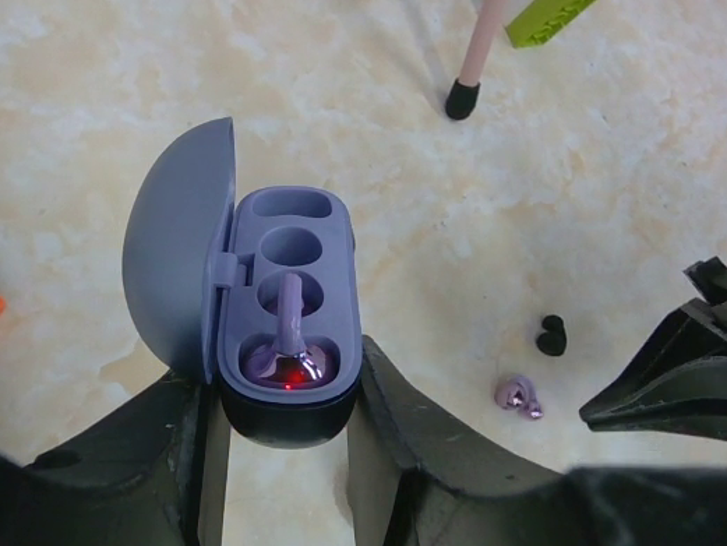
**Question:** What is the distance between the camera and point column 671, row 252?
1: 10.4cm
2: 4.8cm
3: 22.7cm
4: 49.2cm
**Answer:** 4

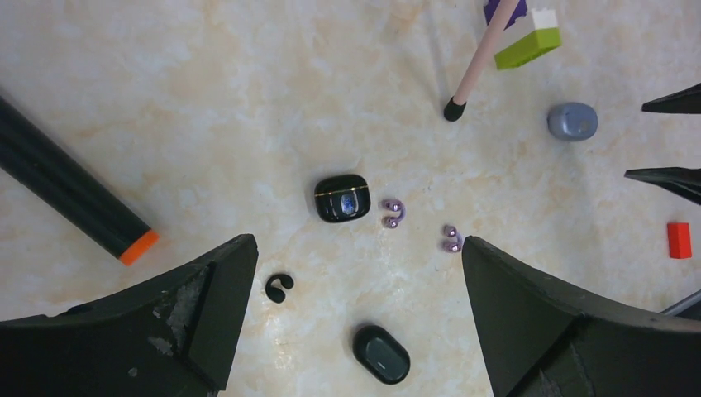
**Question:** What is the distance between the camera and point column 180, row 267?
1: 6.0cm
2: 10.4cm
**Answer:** 2

